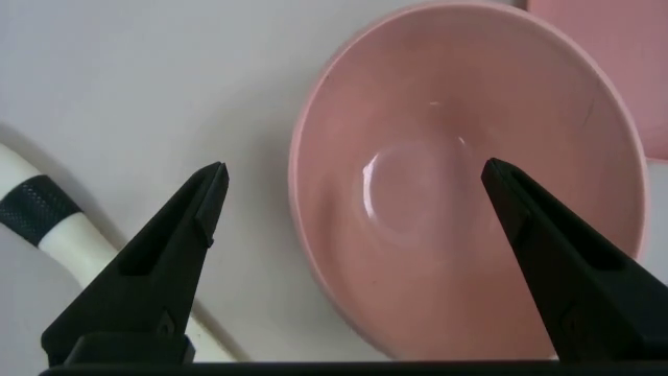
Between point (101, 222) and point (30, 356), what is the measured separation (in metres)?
0.077

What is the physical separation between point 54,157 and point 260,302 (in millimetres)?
140

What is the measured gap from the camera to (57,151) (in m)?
0.190

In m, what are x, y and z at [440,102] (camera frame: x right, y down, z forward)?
(0.061, -0.052, 0.192)

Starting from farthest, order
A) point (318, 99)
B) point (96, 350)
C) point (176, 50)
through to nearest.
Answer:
point (176, 50), point (318, 99), point (96, 350)

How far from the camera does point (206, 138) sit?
201mm

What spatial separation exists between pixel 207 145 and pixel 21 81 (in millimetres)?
107

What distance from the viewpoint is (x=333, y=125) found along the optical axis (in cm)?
16.4

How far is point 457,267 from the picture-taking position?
0.628 ft

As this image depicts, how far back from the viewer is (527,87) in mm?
171

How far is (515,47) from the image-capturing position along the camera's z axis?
0.161 meters

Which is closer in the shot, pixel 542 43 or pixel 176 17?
pixel 542 43

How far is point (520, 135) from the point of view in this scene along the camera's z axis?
0.186m

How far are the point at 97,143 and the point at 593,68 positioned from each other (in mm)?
253

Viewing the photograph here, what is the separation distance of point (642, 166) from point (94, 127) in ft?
0.906

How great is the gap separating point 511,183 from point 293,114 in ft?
0.440

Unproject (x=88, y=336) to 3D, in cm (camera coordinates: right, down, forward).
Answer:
(-4.7, 2.7, 6.5)

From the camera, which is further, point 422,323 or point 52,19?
point 52,19

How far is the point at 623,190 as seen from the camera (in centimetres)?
15.5

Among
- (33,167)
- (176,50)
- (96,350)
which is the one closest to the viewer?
(96,350)

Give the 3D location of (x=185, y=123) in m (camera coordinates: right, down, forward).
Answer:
(-0.086, -0.041, 0.200)

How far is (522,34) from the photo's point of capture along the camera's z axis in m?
0.156

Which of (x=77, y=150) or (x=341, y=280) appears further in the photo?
(x=77, y=150)
